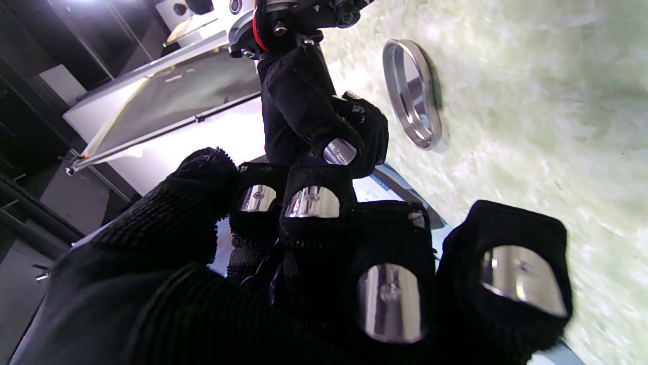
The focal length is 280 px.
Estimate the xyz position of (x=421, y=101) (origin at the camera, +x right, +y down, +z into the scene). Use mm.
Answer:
(166, -131, 454)

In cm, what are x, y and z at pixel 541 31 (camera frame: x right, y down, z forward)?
(18.3, -12.5, 22.6)

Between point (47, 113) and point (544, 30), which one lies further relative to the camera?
point (47, 113)

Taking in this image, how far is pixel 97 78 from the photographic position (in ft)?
11.826

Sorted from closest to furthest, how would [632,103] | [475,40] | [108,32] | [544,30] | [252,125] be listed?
[632,103] → [544,30] → [475,40] → [252,125] → [108,32]

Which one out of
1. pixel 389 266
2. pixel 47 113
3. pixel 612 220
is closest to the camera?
pixel 389 266

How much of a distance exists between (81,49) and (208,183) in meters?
4.774

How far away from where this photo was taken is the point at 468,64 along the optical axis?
32.4cm

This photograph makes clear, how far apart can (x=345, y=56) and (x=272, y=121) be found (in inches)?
23.48

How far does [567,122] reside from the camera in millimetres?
244

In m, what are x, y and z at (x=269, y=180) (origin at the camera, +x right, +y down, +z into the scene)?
(-0.018, 0.000, 0.099)

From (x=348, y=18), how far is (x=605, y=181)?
0.850 feet

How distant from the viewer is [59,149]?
9.046 ft

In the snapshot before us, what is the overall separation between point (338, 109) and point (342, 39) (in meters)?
0.575

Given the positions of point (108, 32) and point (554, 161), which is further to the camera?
point (108, 32)

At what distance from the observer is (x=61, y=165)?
2587 mm

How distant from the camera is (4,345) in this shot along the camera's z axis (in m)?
1.608

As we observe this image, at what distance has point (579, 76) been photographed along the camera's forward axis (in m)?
0.216

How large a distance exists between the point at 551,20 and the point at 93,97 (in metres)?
3.888

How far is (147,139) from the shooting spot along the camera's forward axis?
4.335 ft

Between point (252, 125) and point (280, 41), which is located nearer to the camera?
point (280, 41)

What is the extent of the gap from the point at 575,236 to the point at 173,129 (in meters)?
1.491

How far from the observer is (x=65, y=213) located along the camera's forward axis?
2.412 m
